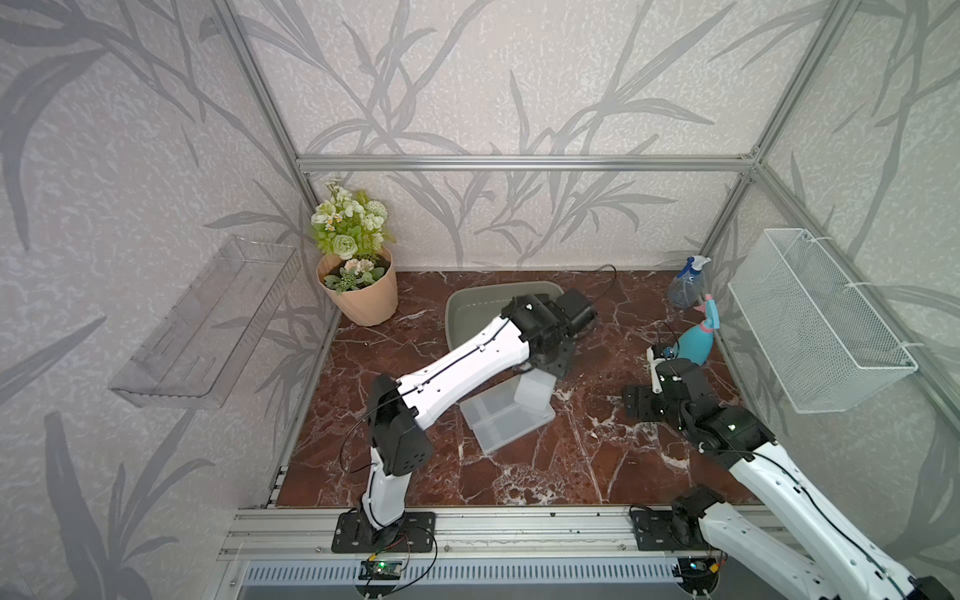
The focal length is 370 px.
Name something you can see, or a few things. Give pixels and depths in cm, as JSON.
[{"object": "teal pink-trigger spray bottle", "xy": [700, 339], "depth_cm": 93.3}, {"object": "terracotta flower pot", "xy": [369, 305], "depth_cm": 97.9}, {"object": "right circuit board with wires", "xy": [699, 574], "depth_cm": 72.4}, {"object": "green left circuit board", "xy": [368, 569], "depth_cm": 72.2}, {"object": "artificial white green flowers", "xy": [349, 229], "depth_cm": 92.4}, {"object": "aluminium front rail", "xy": [464, 536], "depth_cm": 75.7}]
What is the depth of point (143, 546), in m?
0.579
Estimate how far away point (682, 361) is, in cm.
60.5
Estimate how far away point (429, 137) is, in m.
0.929
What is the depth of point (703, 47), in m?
0.788
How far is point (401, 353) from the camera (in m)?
1.037
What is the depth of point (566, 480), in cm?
81.9
